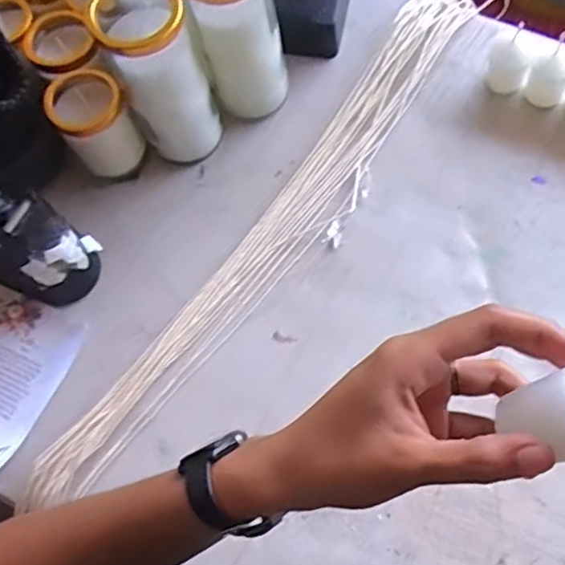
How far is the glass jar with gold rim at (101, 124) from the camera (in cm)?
54.2
